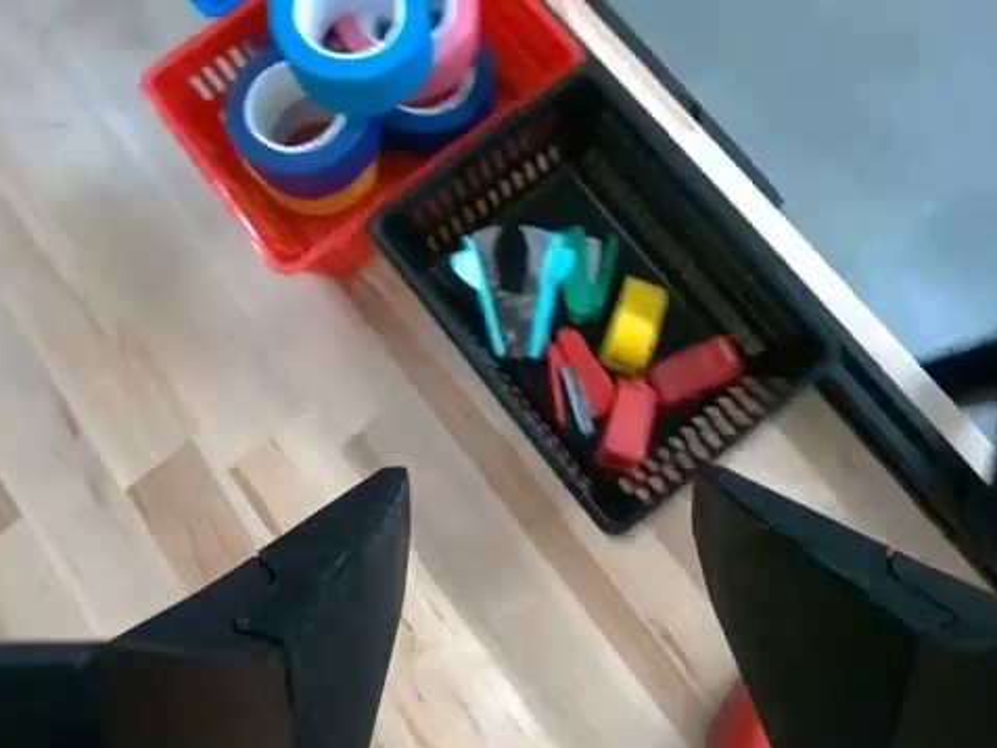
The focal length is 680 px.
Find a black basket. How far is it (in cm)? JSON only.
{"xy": [565, 168], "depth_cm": 31.4}
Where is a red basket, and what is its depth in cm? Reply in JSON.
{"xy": [542, 63], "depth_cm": 29.3}
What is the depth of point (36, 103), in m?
0.343
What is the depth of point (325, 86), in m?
0.259
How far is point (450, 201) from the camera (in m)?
0.282
